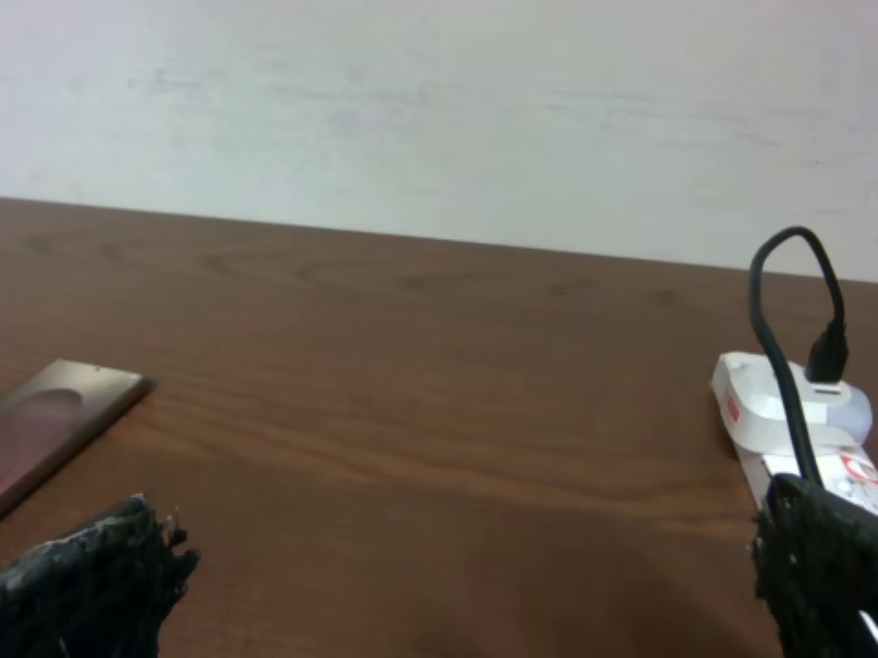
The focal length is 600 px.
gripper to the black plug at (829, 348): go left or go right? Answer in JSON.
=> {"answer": "right"}
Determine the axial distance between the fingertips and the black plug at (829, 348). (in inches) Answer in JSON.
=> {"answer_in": 8.8}
